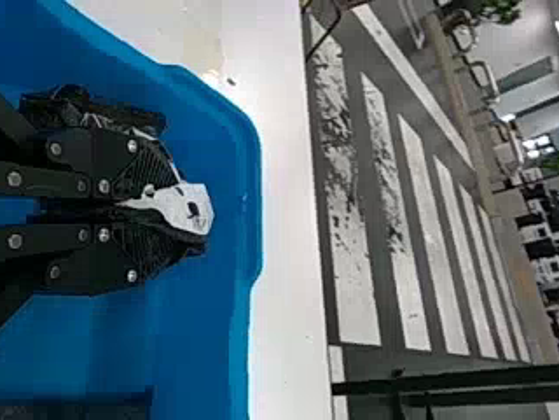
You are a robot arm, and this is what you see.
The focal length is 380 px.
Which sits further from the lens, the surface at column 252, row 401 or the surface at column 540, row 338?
The surface at column 540, row 338

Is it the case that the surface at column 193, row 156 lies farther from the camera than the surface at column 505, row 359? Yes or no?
No

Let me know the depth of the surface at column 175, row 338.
~0.233 meters

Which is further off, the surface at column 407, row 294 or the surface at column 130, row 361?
The surface at column 407, row 294

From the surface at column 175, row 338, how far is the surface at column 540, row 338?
~6.946 meters

